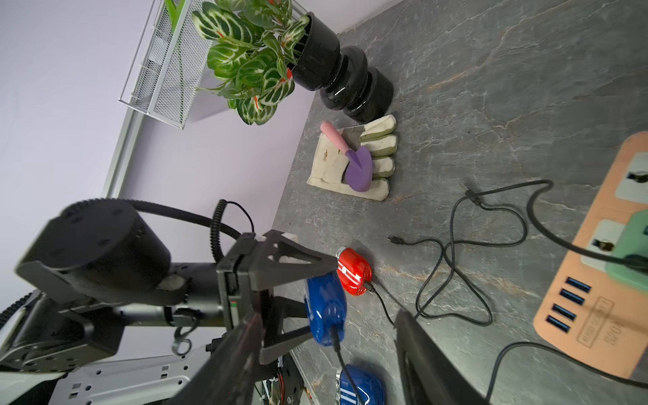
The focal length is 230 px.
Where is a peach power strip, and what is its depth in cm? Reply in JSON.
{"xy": [590, 319], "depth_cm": 16.0}
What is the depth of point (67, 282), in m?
0.152
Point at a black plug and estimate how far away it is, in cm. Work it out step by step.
Pixel: (471, 194)
Opposite edges: (460, 183), (480, 204)
Apparent size = √((480 - 460)² + (204 - 183)²) = 29 px
Physical size ≈ 3.2 cm
Distance from the camera = focal length · physical size / apparent size = 230 · 3.2 / 29 = 25.4 cm
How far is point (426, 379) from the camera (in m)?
0.066
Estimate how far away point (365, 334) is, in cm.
33.9
